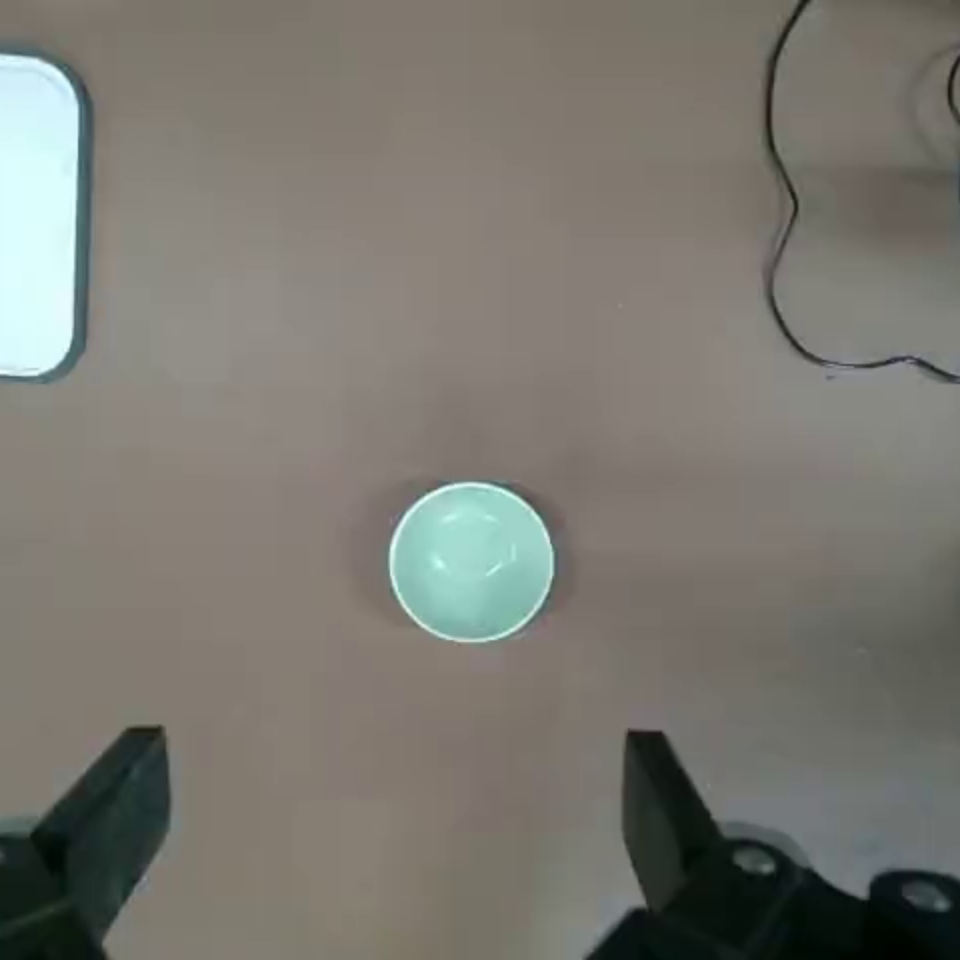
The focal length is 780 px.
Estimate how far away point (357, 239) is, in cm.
59.8
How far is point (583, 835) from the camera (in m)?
0.653
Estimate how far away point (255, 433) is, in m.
0.619
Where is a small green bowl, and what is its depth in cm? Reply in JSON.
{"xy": [471, 549], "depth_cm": 61.6}
